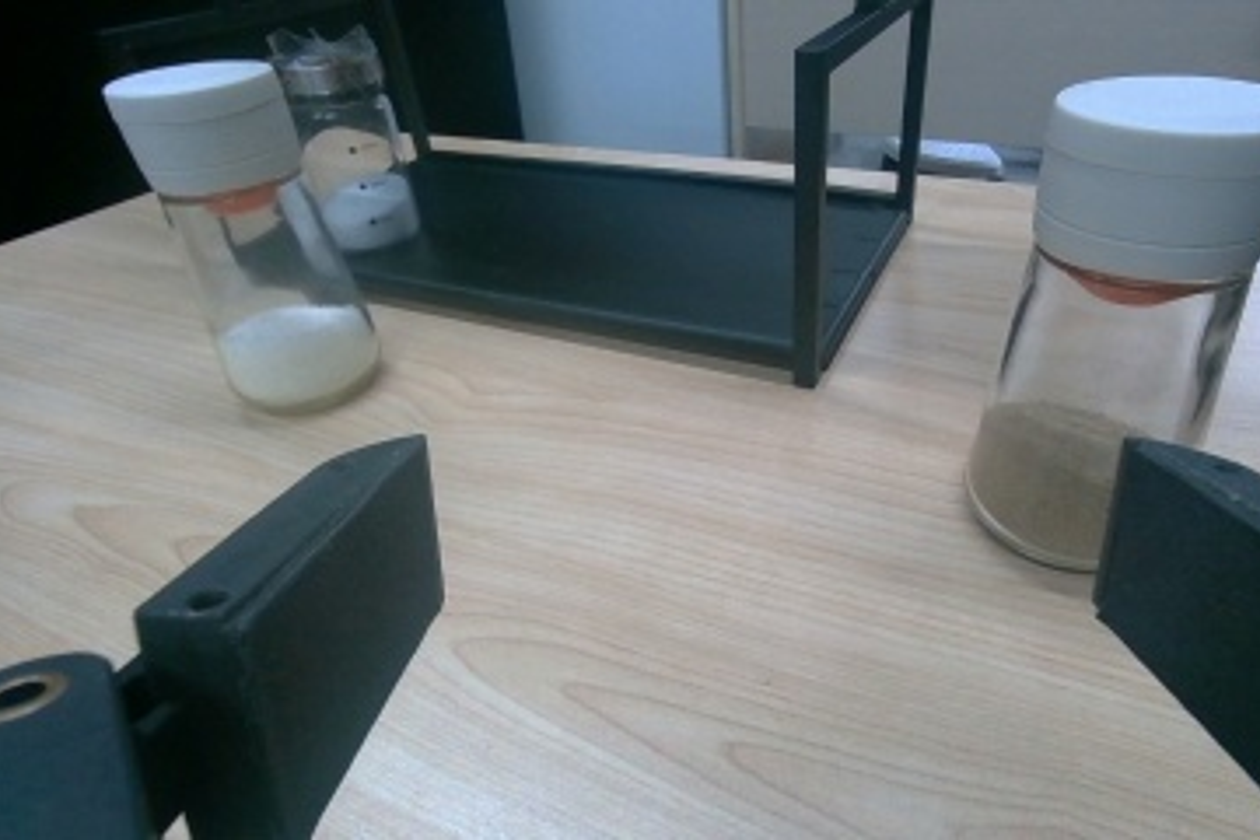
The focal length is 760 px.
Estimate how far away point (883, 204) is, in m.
0.499
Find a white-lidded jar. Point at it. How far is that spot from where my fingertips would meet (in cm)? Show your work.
Where the fingertips would meet: at (762, 464), depth ≈ 11.2 cm
White-lidded jar: at (201, 113), depth ≈ 27.5 cm
Ahead = object depth - fingertip depth = 27.5 - 11.2 = 16.3 cm
Right of the fingertips ≈ -19.1 cm
Down from the fingertips ≈ -11.8 cm
Distance = sqrt(ahead^2 + right^2 + down^2) = sqrt(16.3^2 + (-19.1)^2 + (-11.8)^2) = 27.7 cm
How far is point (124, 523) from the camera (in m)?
0.293
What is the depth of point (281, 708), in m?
0.062
